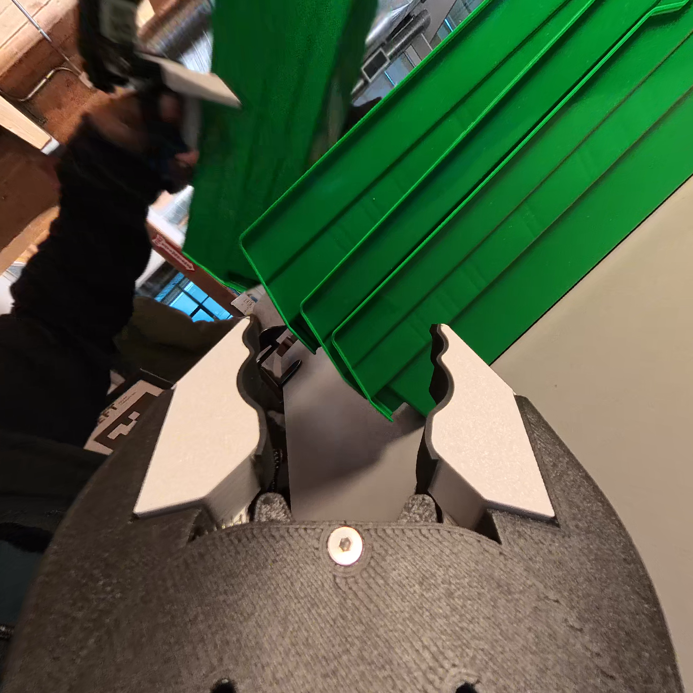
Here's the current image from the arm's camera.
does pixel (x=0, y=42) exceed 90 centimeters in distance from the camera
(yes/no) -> Yes.
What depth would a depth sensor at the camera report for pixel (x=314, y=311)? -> Looks like 16.7 centimeters.
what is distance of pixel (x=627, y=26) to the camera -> Estimated at 15.2 centimeters.
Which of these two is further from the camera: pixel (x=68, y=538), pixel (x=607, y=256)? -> pixel (x=607, y=256)
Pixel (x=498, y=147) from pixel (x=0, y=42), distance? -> Around 363.5 centimeters.
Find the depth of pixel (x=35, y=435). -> It's roughly 31.6 centimeters from the lens.
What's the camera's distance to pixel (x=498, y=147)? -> Somewhere near 15.8 centimeters.
